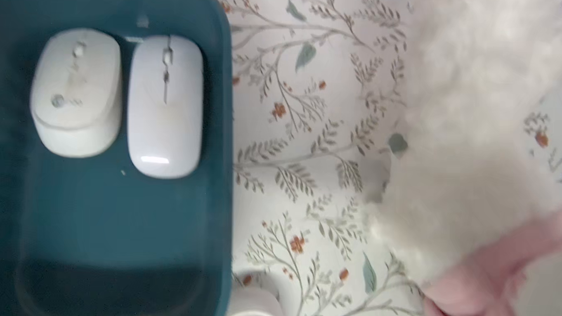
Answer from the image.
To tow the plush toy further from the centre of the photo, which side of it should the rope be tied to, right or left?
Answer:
right
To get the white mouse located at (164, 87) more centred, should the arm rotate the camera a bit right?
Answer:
no
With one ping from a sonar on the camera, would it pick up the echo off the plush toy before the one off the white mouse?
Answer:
yes
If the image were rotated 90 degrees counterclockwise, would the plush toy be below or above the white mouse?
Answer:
above
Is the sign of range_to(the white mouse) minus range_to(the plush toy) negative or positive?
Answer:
positive
